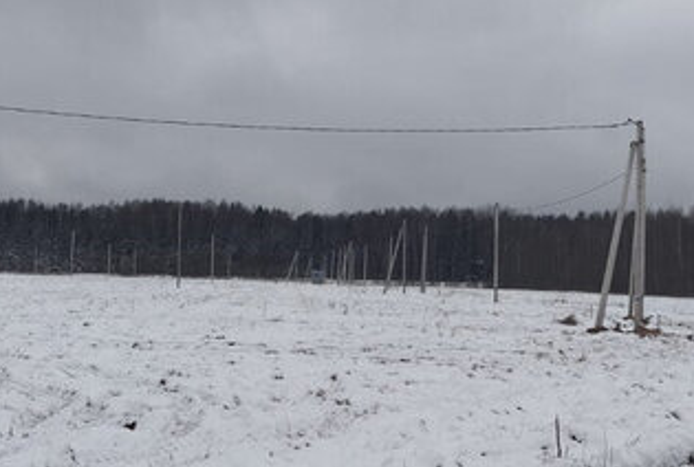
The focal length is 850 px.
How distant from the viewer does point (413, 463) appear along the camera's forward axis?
8.33m

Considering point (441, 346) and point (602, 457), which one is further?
point (441, 346)

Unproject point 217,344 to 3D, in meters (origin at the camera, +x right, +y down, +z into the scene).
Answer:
(-2.66, 2.31, 17.37)

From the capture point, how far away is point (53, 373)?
461 inches

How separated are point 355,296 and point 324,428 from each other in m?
39.5

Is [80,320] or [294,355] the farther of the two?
[80,320]

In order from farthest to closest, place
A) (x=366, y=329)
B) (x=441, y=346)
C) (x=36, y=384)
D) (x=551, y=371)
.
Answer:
(x=366, y=329)
(x=441, y=346)
(x=551, y=371)
(x=36, y=384)

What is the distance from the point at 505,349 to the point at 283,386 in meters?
8.83

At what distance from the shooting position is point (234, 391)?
11.4 m

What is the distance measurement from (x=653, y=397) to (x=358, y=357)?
585cm

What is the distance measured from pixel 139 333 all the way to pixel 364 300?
86.8 ft

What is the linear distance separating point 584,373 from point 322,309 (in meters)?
19.8

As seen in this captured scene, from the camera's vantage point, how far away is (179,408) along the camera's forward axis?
33.3 feet

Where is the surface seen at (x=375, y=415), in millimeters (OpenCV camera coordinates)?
(373, 2348, 10743)

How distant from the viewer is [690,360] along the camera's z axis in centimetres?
1867

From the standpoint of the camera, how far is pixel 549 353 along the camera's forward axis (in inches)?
734

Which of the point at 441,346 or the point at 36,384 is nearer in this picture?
the point at 36,384

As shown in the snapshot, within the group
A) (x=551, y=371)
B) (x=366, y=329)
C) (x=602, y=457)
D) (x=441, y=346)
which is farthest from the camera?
(x=366, y=329)

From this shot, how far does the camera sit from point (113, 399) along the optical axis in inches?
408

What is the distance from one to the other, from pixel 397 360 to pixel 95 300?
2151 centimetres

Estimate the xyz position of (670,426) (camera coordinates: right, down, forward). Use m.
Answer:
(4.12, 2.46, 10.46)

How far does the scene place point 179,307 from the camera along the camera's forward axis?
31.2 metres

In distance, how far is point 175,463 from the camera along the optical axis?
8.13 metres
